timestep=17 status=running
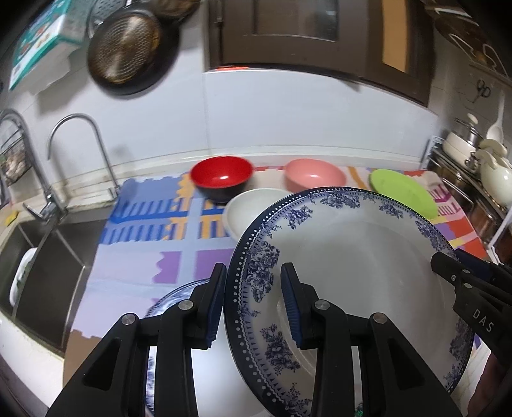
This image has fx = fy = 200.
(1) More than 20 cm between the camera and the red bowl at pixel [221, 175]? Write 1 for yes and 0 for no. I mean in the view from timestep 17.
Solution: 1
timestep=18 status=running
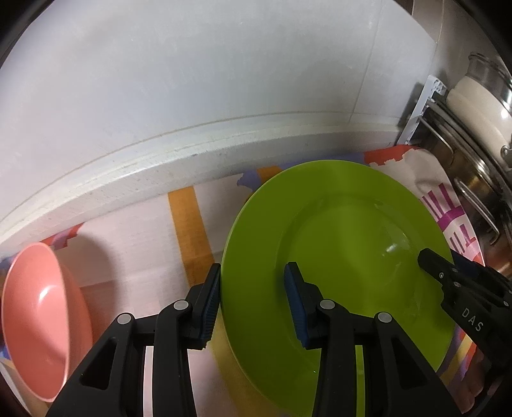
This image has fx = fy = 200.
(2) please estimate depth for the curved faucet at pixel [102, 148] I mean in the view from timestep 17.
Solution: The range from the camera to the curved faucet at pixel [102, 148] is 29.6 cm.
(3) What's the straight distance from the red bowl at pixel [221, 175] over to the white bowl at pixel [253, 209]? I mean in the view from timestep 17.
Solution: From the red bowl at pixel [221, 175] to the white bowl at pixel [253, 209] it is 12.5 cm.
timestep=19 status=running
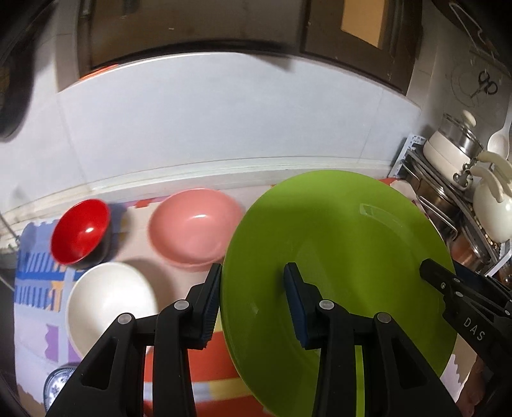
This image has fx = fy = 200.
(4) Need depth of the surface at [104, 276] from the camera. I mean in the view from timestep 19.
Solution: Measured from the camera, the surface at [104, 276] is 18.2 cm away.
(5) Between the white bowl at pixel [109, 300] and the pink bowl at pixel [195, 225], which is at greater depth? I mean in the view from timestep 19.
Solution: Checking the white bowl at pixel [109, 300] against the pink bowl at pixel [195, 225], the farther from the camera turns out to be the pink bowl.
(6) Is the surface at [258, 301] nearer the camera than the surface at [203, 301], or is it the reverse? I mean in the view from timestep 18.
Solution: Comparing how far the surface at [258, 301] and the surface at [203, 301] are from the camera, the nearer is the surface at [203, 301].
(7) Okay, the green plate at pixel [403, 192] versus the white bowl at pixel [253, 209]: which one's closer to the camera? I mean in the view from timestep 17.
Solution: Of the green plate at pixel [403, 192] and the white bowl at pixel [253, 209], the one in front from the camera's view is the white bowl.
